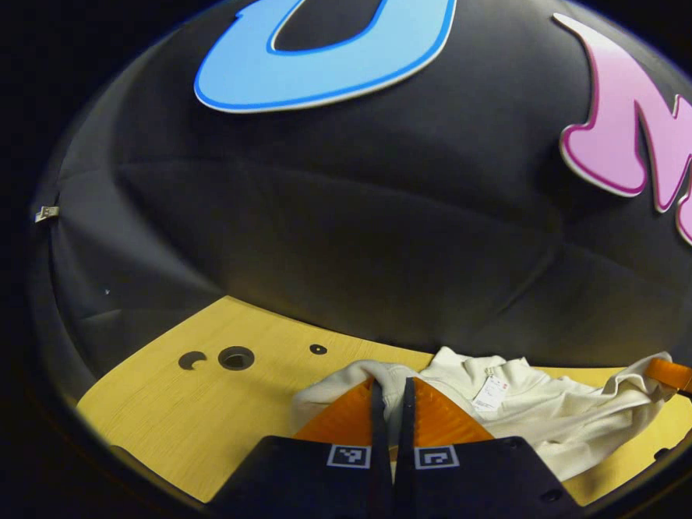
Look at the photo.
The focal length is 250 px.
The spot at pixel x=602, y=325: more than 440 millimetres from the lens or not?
No.
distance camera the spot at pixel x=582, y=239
15.9 centimetres.
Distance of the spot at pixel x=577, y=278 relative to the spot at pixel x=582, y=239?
5.8 centimetres.
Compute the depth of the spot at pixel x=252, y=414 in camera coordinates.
21.6 centimetres.
